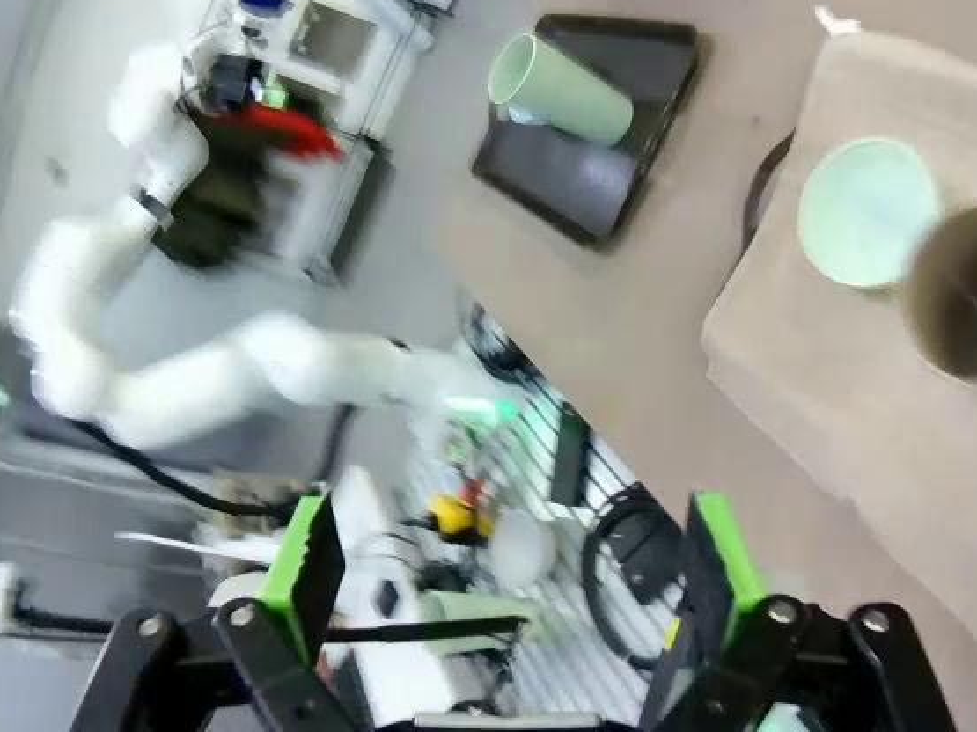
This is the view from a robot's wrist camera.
| the green cup at (536, 81) span (centimeters) | 17 |
| the cloth at (946, 467) compared to the green cup at (536, 81), nearer | cloth |
